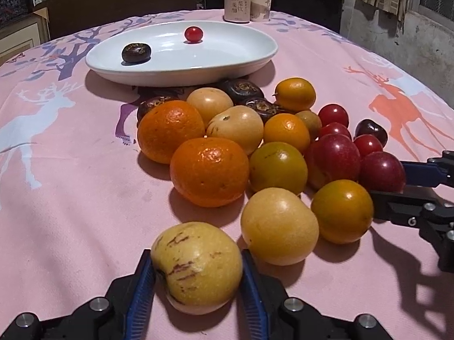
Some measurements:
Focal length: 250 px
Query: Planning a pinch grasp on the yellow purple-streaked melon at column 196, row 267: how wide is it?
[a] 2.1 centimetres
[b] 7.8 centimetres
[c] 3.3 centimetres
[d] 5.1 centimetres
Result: c
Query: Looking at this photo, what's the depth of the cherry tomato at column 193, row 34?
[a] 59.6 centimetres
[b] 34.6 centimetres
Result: b
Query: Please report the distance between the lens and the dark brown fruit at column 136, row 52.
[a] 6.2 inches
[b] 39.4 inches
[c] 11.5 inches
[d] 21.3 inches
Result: c
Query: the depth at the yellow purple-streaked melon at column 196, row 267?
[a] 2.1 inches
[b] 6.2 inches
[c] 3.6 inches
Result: c
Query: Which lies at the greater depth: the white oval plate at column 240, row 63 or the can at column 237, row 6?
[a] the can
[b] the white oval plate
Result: a
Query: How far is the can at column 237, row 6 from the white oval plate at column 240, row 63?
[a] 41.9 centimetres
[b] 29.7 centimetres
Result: a
